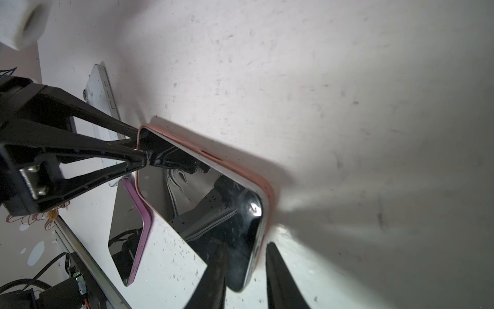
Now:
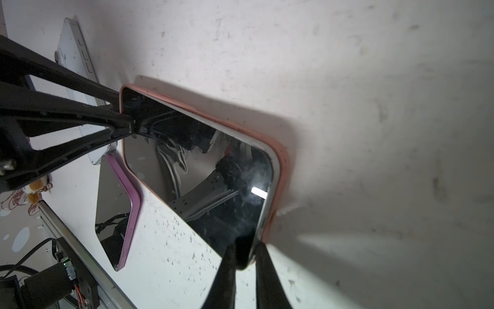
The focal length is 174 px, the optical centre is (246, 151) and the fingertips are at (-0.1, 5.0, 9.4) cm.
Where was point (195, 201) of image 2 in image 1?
[192, 221]
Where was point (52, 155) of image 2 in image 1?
[77, 183]
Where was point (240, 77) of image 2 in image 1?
[235, 125]
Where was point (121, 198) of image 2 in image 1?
[130, 214]
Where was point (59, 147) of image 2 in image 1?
[83, 177]
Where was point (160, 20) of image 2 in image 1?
[173, 74]
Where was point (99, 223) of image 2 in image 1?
[110, 239]
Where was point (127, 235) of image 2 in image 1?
[138, 252]
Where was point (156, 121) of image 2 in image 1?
[168, 152]
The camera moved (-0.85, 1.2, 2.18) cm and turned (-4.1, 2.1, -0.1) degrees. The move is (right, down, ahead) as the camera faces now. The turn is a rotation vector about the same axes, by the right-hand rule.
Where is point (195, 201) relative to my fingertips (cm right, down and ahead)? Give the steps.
Match in image 1: (192, 221)
Lens distortion: small
Without the rotation = (192, 221) rotated by (4.1, -2.1, 0.1) degrees = (186, 208)
Shift in x = 186 − 195 = -9 px, too small to triangulate
Estimated depth ≈ 11.5 cm
Right of the camera ≈ -3.4 cm
Down from the camera ≈ 3.1 cm
Offset = (right, down, depth) − fingertips = (-3.4, 3.1, 11.5) − (-0.1, 5.0, 9.4) = (-3.3, -1.9, 2.1) cm
Between the fingers? no
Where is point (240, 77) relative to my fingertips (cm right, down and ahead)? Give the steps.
Match in image 1: (235, 125)
Lens distortion: small, but non-square pixels can throw off triangulation
Estimated depth ≈ 9.2 cm
Right of the camera ≈ -0.3 cm
Down from the camera ≈ -3.7 cm
Offset = (right, down, depth) − fingertips = (-0.3, -3.7, 9.2) − (-0.1, 5.0, 9.4) = (-0.2, -8.7, -0.2) cm
Between the fingers? no
